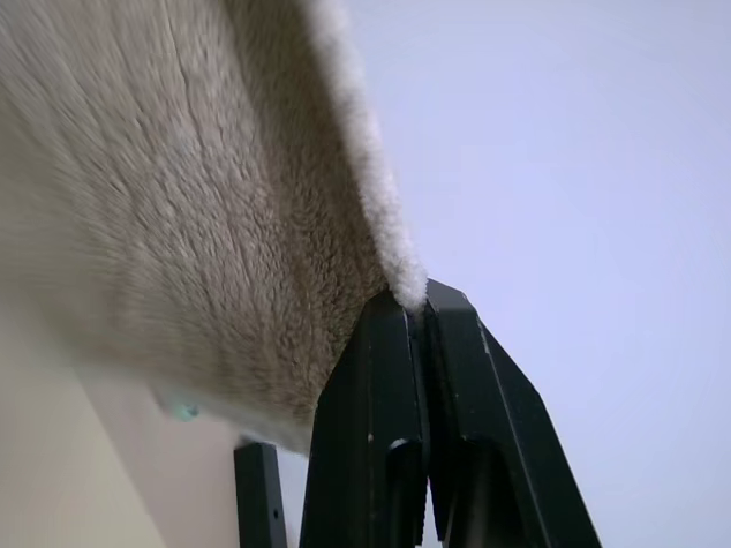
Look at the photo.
Operator: Which has more distance from the camera: the spot at pixel column 437, row 392 or the towel at column 205, row 207?
Robot: the towel at column 205, row 207
Operator: Kindly provide the distance between the spot at pixel column 138, row 167 and the spot at pixel column 245, row 45. Round it.
Robot: 3 centimeters
Operator: Please tell me the depth of the spot at pixel column 446, row 378 as seen from the camera. Round it.
Robot: 7 centimeters
Operator: Work out how far the spot at pixel column 210, row 61 is from the camera's viewpoint. Round it.
Robot: 9 centimeters
